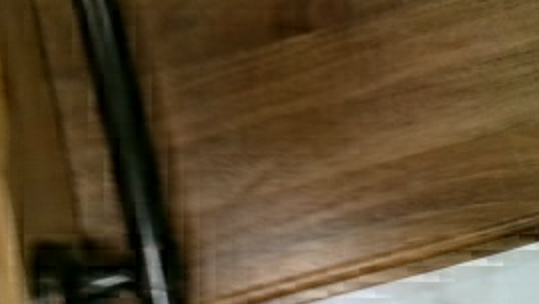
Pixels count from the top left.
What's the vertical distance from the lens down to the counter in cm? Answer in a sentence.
The camera is at 36.4cm.
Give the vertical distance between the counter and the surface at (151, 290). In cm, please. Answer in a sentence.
It's 8.5cm up.
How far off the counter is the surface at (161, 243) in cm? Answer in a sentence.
It's 8.2cm up.
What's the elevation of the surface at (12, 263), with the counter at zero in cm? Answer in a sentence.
It's 11.1cm up.
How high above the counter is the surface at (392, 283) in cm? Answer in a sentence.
Its height is 0.0cm.
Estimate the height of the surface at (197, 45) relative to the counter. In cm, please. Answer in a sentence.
Its height is 0.0cm.
